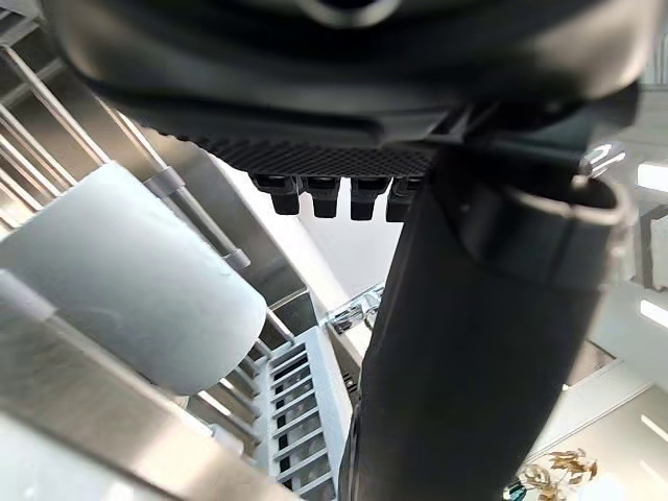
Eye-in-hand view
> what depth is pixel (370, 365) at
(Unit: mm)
Approximately 69 millimeters.
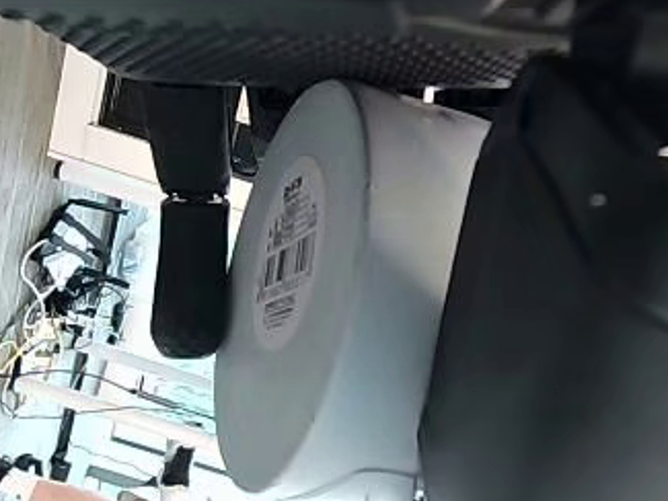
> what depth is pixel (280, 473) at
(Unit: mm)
Approximately 80 millimeters.
